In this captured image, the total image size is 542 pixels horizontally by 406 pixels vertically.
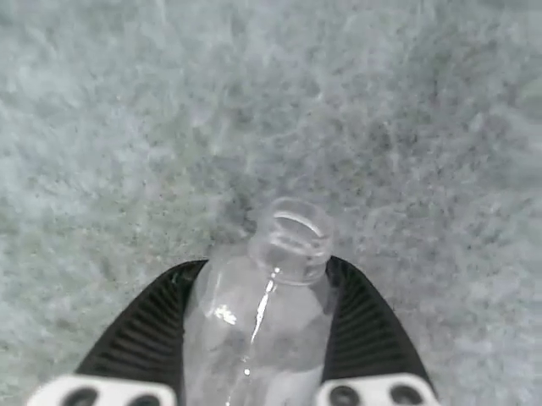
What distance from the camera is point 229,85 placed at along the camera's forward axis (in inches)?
4.86

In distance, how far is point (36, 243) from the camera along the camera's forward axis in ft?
0.446

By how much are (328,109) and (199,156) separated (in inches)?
1.81

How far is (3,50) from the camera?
0.118 m

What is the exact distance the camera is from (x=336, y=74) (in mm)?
124

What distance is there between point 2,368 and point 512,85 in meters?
0.216

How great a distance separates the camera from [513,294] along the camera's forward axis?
15.2cm

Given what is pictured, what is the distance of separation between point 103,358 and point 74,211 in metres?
0.069

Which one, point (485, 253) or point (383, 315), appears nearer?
point (383, 315)

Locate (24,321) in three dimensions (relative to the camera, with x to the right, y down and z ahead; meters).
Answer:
(-0.096, 0.045, 0.144)

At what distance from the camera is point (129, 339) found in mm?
89

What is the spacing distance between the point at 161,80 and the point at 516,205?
0.132 meters

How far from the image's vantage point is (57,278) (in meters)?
0.140

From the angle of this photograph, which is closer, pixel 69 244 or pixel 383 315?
pixel 383 315

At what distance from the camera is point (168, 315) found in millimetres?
101

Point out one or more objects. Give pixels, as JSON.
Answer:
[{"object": "uncapped bottle", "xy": [268, 331]}]

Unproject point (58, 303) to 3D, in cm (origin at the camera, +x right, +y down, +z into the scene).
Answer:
(-8.2, 3.7, 14.3)
